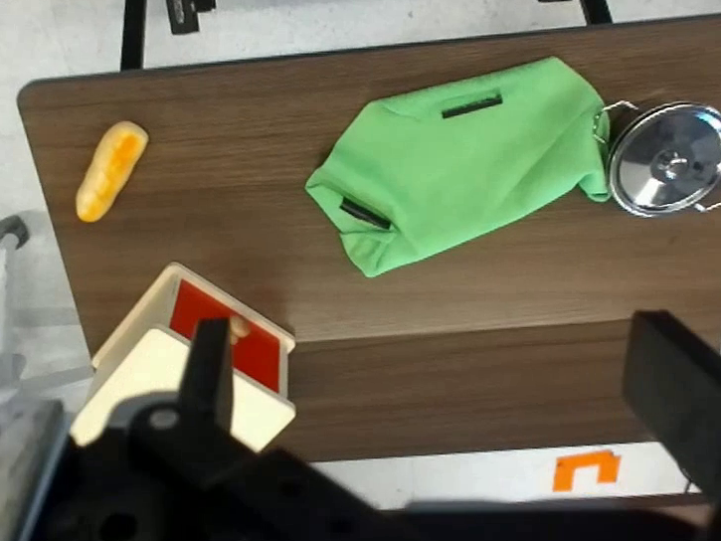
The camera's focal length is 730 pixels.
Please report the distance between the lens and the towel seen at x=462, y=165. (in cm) 62.6 cm, roughly.
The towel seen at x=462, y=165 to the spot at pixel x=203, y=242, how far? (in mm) About 244 mm, straight-line.
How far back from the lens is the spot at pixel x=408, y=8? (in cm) Estimated at 123.6 cm.
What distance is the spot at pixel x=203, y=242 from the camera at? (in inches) Looks like 26.2 in.
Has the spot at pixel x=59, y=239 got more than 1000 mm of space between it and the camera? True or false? False.
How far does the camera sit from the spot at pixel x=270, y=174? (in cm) I'd estimate 63.6 cm.
